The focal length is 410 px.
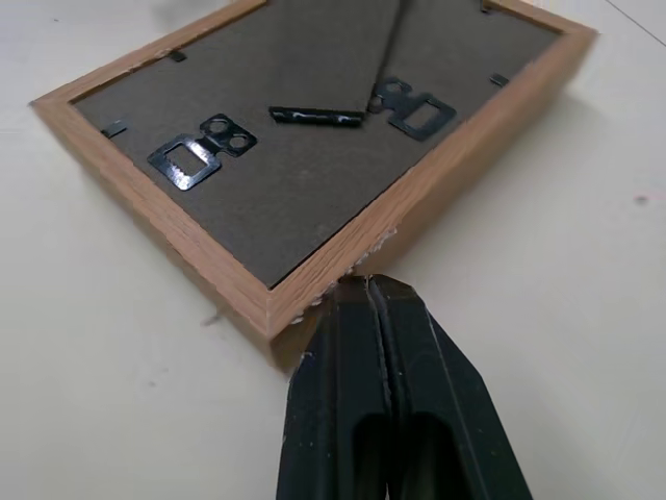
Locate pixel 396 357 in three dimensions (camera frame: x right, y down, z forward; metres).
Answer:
(0.011, 0.017, 0.064)

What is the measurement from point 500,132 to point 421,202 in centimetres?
4.5

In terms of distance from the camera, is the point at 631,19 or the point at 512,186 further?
the point at 631,19

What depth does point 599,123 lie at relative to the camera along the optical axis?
172 mm

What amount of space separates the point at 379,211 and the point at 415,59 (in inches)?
2.70

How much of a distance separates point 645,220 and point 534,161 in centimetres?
4.3

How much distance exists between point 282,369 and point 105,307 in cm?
5.9

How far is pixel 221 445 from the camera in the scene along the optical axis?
104 mm

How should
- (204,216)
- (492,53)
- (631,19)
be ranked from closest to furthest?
(204,216) < (492,53) < (631,19)

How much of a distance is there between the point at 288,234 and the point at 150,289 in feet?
0.176

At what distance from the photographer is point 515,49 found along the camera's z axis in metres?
0.149

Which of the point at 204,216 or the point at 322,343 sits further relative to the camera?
the point at 204,216

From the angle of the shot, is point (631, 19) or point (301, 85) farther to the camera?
point (631, 19)

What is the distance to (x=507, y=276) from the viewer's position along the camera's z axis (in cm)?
13.1

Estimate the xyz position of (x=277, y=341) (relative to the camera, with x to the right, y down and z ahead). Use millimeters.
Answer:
(-11, 20, 91)

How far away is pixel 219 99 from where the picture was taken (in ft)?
0.431

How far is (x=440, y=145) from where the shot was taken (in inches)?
4.77

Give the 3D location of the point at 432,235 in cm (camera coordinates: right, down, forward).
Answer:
(3.5, -0.5, 13.8)

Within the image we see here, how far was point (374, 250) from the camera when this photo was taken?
0.103 m

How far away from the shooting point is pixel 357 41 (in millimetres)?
146

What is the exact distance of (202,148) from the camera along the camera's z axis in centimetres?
11.9

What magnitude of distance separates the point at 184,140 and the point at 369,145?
55 mm

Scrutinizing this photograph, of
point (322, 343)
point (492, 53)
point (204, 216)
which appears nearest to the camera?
point (322, 343)
